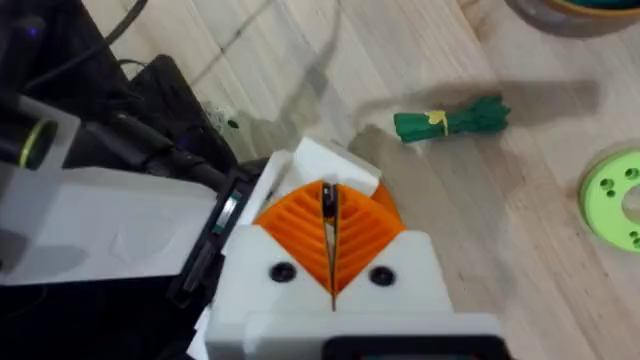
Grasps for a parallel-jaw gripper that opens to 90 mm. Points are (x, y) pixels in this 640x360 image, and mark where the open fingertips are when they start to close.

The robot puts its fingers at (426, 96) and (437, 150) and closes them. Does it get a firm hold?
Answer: Yes

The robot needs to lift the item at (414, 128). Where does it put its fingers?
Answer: [[446, 98], [452, 144]]

